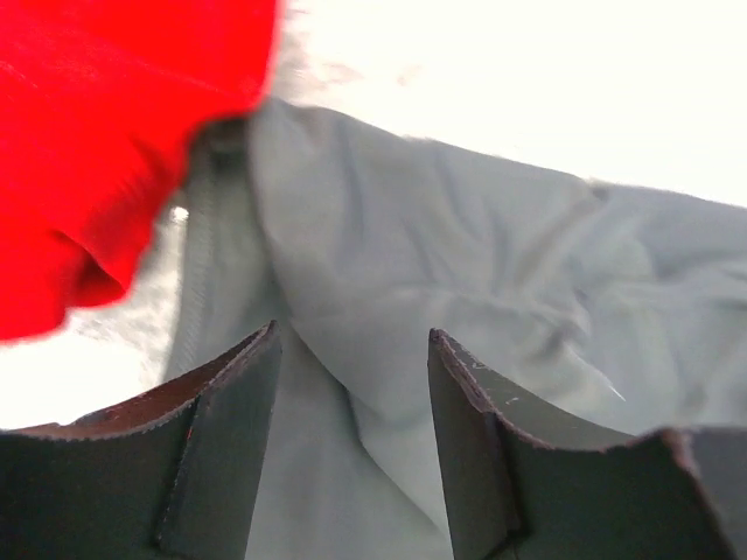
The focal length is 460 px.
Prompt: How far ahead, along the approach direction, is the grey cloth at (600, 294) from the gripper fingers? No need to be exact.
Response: 10cm

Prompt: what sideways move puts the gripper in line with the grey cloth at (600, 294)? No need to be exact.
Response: Right: 15cm

